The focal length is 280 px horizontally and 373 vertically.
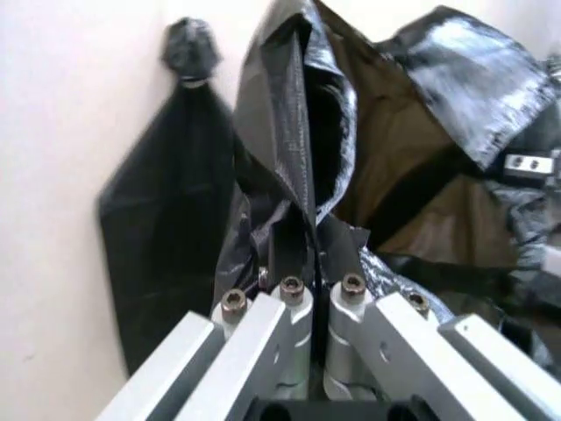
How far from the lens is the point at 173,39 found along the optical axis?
0.418 meters

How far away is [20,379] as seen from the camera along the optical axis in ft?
1.281

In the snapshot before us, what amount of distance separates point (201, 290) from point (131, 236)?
0.129 m

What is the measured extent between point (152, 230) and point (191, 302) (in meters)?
0.113

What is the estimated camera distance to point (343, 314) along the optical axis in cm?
9.0

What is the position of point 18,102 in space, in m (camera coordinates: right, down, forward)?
(-0.308, -0.097, 0.334)

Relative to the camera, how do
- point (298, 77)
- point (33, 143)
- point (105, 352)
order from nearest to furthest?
point (298, 77), point (33, 143), point (105, 352)

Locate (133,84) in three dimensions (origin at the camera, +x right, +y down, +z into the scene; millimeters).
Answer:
(-202, -133, 393)

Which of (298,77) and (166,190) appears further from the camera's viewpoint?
(166,190)

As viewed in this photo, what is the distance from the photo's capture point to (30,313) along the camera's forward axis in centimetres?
38.0

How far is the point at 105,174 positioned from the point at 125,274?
11.0 cm

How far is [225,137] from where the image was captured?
1.445 feet

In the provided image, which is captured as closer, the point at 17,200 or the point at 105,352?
the point at 17,200

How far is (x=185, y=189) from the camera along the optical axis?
0.423 metres

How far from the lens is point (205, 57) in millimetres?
434

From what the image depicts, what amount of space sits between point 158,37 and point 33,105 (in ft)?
0.540

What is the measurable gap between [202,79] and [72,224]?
0.788ft

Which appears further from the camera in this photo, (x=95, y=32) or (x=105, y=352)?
(x=105, y=352)

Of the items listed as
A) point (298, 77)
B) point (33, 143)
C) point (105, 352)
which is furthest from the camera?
point (105, 352)

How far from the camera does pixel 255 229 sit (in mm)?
139

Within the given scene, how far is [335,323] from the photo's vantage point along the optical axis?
3.68 inches

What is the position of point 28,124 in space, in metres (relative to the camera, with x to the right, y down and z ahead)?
(-0.305, -0.079, 0.342)
